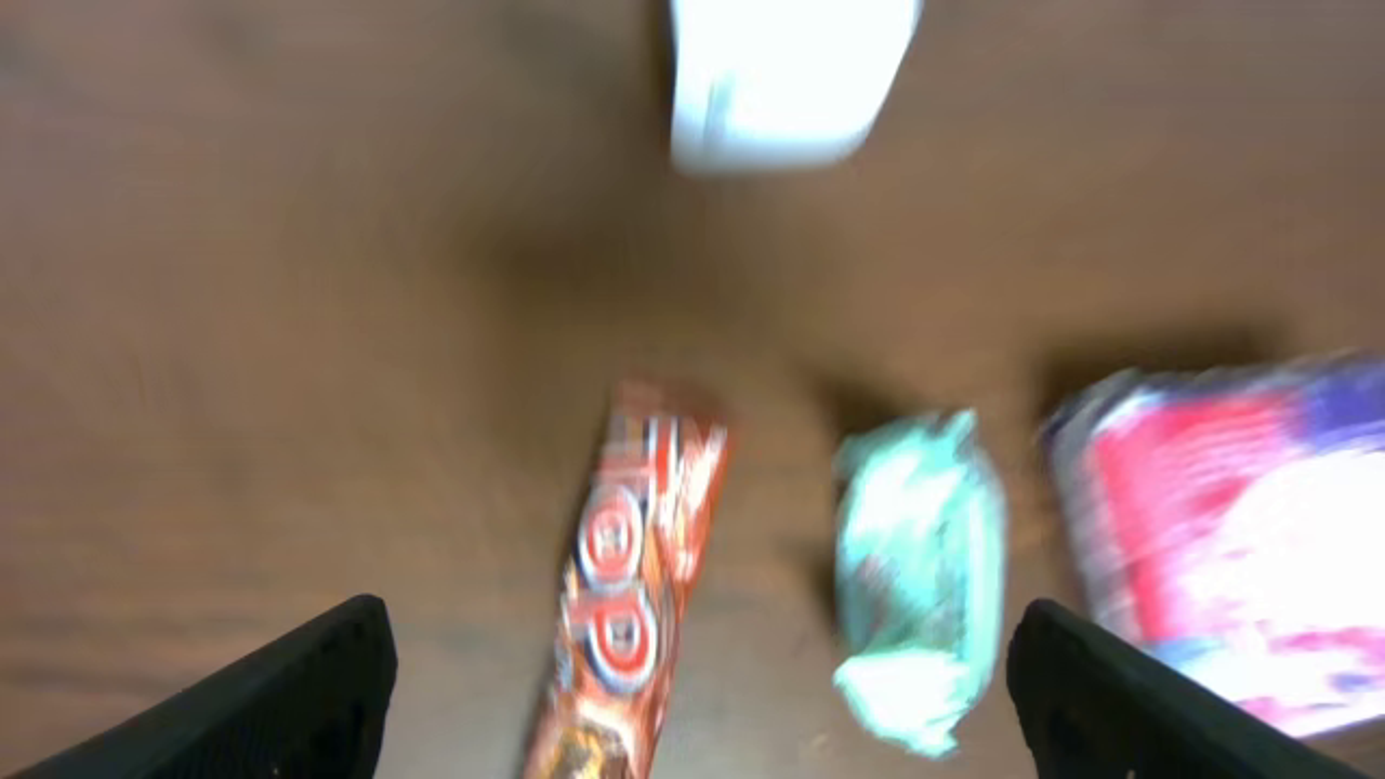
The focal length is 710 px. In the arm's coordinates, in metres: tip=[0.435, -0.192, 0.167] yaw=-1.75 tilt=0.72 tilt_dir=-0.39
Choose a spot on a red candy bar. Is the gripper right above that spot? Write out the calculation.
Red candy bar: at (632, 570)
Going straight down, the gripper lands at: (613, 596)
Offset right in the image ~ 0.007 m
Offset up in the image ~ 0.008 m
Image right, in the arm's axes = (cos(yaw), sin(yaw)) = (cos(-1.75), sin(-1.75)) = (-0.178, -0.984)
Image up, in the arm's axes = (-sin(yaw), cos(yaw)) = (0.984, -0.178)
Move = offset right * image right + offset up * image up = 0.007 * (-0.178, -0.984) + 0.008 * (0.984, -0.178) = (0.007, -0.008) m
Target = tip + move = (0.435, -0.192) + (0.007, -0.008) = (0.442, -0.200) m
Length of the move = sqrt(0.007**2 + (-0.008)**2) = 0.011 m
Lined up (within 0.02 m)? 0.011 < 0.02, so yes
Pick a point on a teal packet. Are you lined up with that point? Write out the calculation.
Teal packet: at (920, 542)
Going straight down, the gripper lands at: (613, 596)
Offset right in the image ~ 0.101 m
Offset up in the image ~ 0.018 m
Image right, in the arm's axes = (cos(yaw), sin(yaw)) = (cos(-1.75), sin(-1.75)) = (-0.178, -0.984)
Image up, in the arm's axes = (-sin(yaw), cos(yaw)) = (0.984, -0.178)
Move = offset right * image right + offset up * image up = 0.101 * (-0.178, -0.984) + 0.018 * (0.984, -0.178) = (0.000, -0.103) m
Target = tip + move = (0.435, -0.192) + (0.000, -0.103) = (0.435, -0.295) m
Length of the move = sqrt(0.000**2 + (-0.103)**2) = 0.103 m
Lined up (within 0.02 m)? 0.103 >= 0.02, so no
